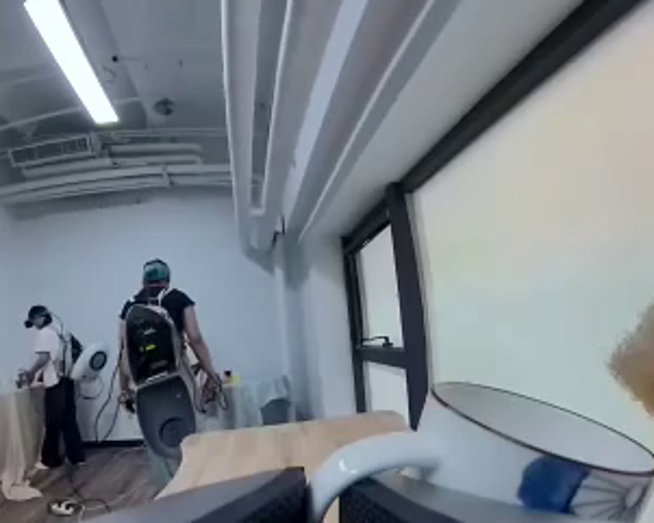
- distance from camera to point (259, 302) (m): 3.27
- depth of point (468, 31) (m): 0.77
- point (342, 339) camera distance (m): 2.46
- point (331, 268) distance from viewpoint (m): 2.59
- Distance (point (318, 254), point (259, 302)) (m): 1.02
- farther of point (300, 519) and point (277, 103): point (277, 103)
